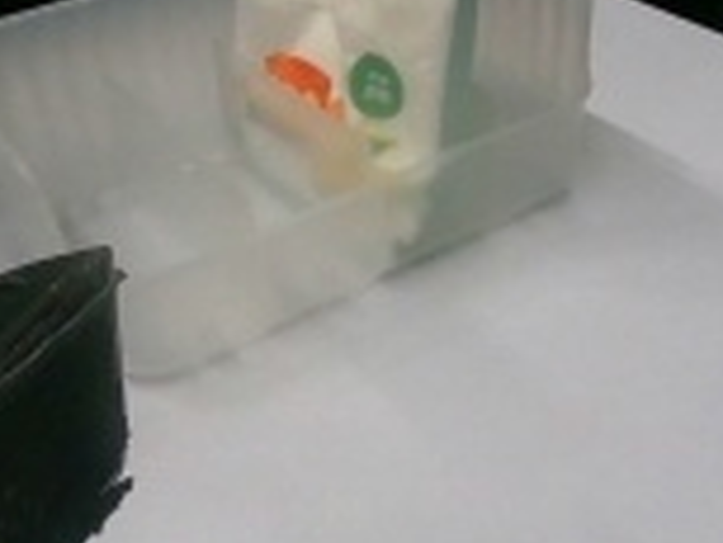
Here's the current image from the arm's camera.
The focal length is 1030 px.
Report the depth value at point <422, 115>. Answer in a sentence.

I'd estimate 14.9 inches.

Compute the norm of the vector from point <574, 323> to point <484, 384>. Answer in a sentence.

They're about 1.9 inches apart.

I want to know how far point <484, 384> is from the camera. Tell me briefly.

Estimated at 13.9 inches.

